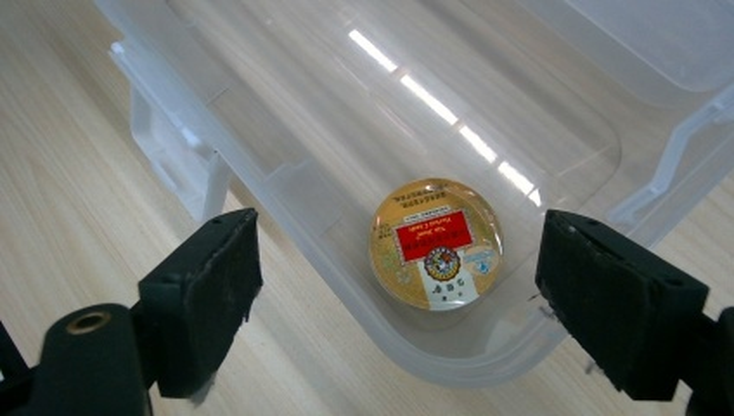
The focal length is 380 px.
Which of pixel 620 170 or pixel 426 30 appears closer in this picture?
pixel 620 170

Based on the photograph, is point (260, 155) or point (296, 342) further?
point (260, 155)

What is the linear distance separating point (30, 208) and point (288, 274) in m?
0.180

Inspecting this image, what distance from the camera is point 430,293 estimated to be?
188 millimetres

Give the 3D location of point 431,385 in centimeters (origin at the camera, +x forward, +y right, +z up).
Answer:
(20.3, 3.5, -9.6)

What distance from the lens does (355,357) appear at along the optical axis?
209 mm

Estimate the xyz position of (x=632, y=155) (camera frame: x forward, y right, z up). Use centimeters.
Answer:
(22.5, 16.1, 3.2)

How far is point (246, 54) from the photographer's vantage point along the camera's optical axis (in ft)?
0.859

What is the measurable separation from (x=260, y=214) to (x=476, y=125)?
146mm

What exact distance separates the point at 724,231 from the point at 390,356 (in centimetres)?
20.1

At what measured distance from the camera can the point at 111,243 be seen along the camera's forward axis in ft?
0.771

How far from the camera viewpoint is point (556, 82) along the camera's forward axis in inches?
9.44

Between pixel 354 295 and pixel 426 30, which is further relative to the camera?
pixel 426 30

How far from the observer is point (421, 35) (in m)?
0.255

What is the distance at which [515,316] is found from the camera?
0.208 m

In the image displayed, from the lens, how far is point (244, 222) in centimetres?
8.7

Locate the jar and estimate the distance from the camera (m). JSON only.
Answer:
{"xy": [433, 243], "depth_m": 0.193}

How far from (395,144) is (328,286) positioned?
0.316ft

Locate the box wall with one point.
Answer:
(286,195)
